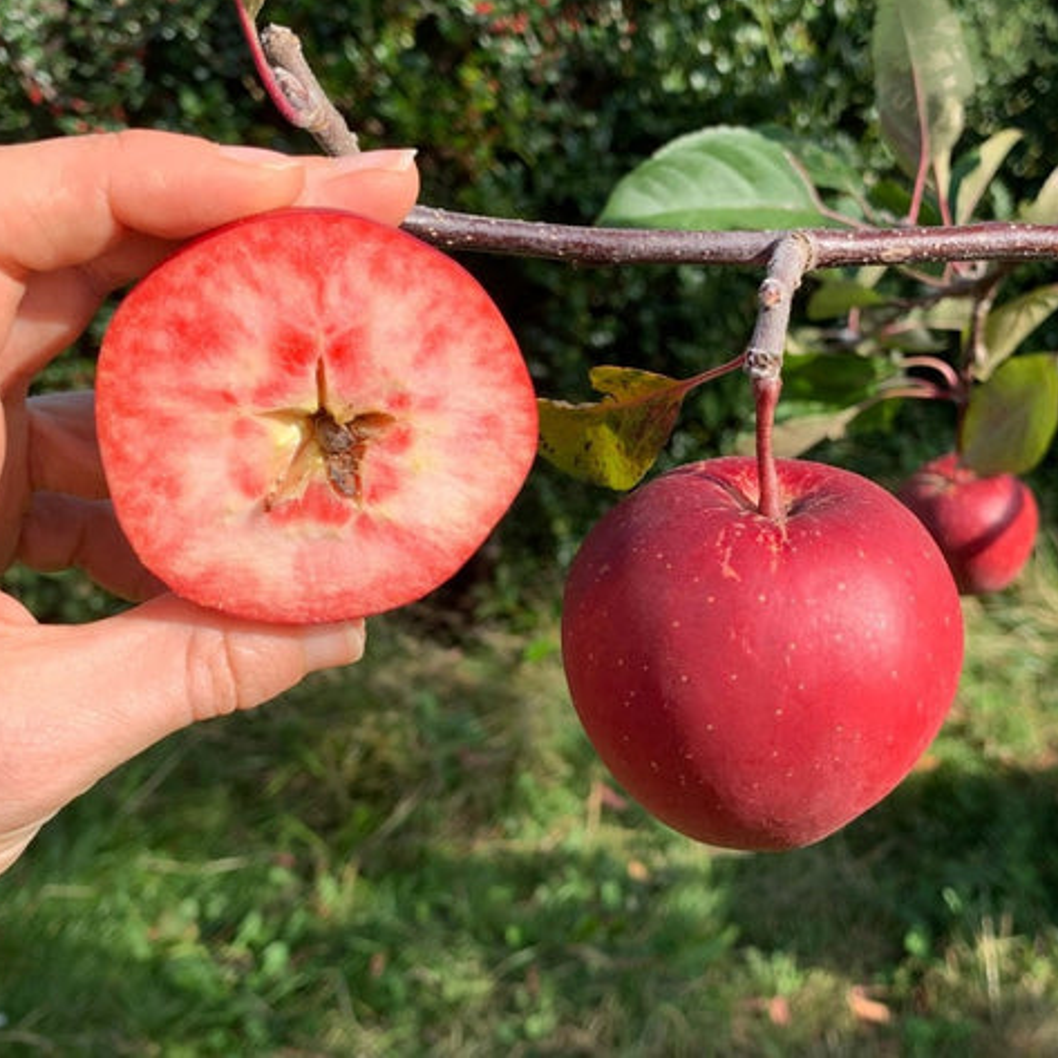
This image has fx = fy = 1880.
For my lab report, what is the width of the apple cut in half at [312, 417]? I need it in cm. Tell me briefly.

I'd say 7.1 centimeters.

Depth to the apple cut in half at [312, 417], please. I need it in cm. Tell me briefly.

The depth is 31.5 centimeters.

